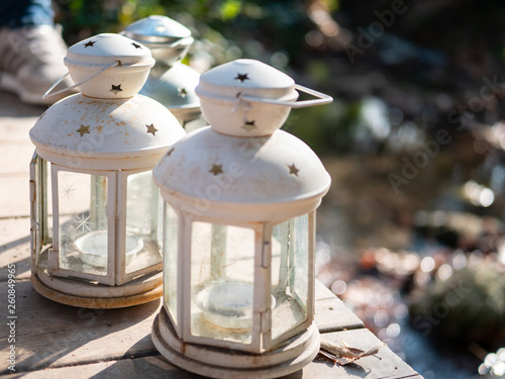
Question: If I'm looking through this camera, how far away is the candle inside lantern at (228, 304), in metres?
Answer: I'd say 0.777 metres.

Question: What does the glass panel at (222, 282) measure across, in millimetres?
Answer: I'd put it at 47 millimetres.

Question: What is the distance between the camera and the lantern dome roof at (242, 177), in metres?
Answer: 0.712 metres.

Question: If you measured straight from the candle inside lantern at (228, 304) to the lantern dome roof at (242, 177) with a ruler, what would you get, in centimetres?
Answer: It's about 11.4 centimetres.

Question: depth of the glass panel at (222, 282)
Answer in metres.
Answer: Maybe 0.808 metres.

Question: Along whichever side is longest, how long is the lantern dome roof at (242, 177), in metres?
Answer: Around 0.120 metres long.

